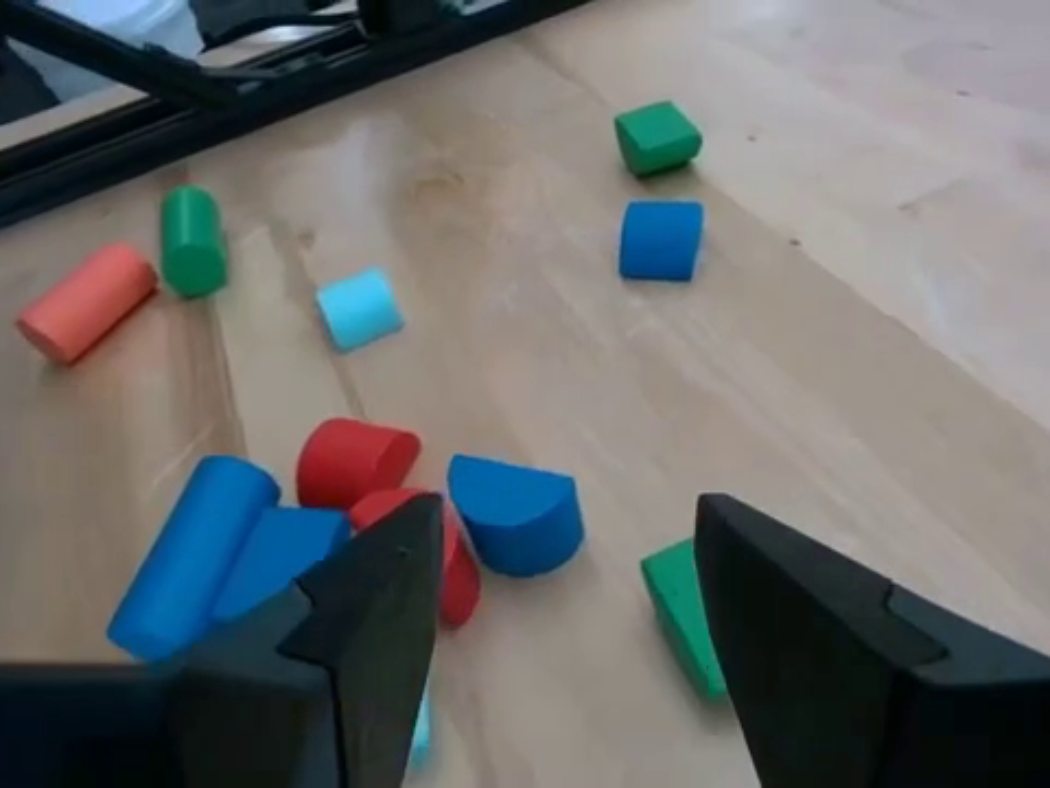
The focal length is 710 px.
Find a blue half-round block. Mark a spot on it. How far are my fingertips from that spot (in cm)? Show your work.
Where the fingertips would meet: at (568, 518), depth: about 10.9 cm
Blue half-round block: at (519, 515), depth: about 19.7 cm
Ahead = object depth - fingertip depth = 19.7 - 10.9 = 8.8 cm
Right of the fingertips: about -0.5 cm
Down from the fingertips: about 1.4 cm
Straight-line distance = sqrt(ahead^2 + right^2 + down^2) = sqrt(8.8^2 + (-0.5)^2 + 1.4^2) = 8.9 cm
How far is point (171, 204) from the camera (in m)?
0.364
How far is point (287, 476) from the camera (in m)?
0.263
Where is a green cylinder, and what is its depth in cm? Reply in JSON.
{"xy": [189, 237], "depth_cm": 33.9}
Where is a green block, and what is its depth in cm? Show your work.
Position in the image: (674, 613)
Opposite edges: (664, 549), (701, 698)
Apparent size = sqrt((701 - 664)^2 + (698 - 549)^2) = 154 px
True size: about 3.8 cm
Distance = focal length * true size / apparent size = 710 * 3.8 / 154 = 17.5 cm
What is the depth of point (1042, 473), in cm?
20.5
